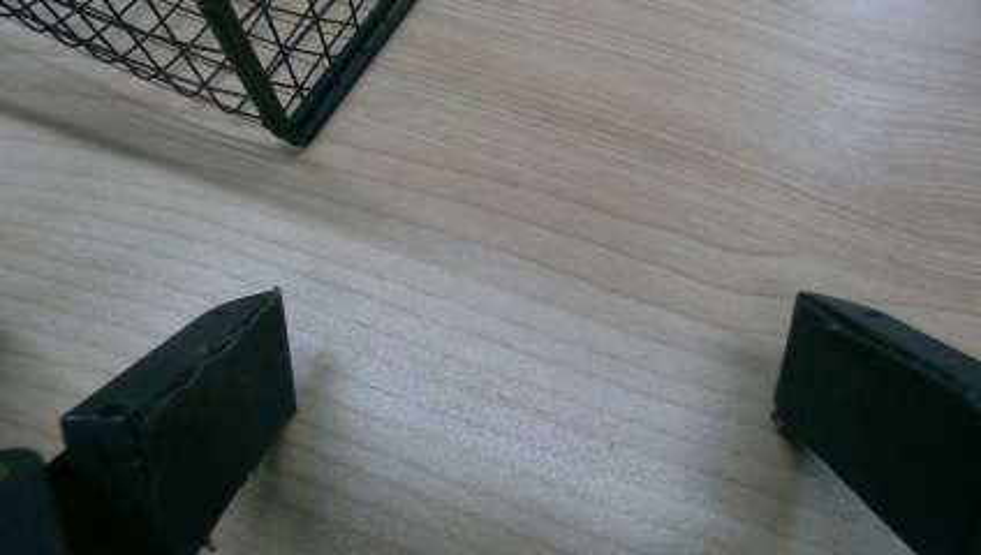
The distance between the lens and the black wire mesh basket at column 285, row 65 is fourteen centimetres.
